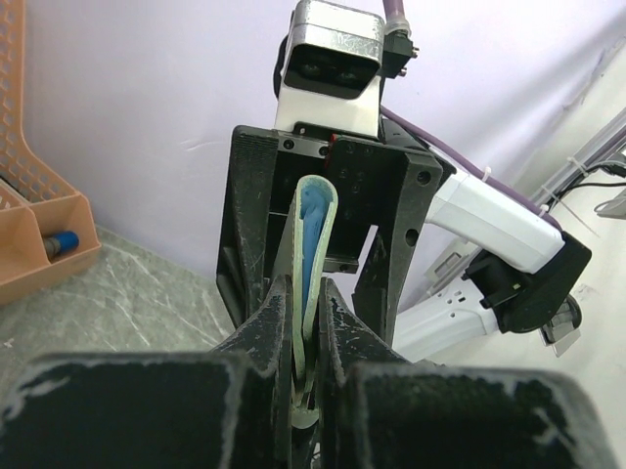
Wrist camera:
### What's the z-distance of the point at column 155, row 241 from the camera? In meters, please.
0.689 m or so.

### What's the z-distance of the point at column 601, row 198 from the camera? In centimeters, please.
That's 75.5 cm.

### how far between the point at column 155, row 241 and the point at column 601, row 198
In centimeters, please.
Best guess: 86.7 cm.

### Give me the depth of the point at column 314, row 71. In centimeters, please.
I'd estimate 18.6 cm.

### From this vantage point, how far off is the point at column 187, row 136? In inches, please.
It's about 24.4 in away.

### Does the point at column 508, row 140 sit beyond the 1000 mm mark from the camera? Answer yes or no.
No

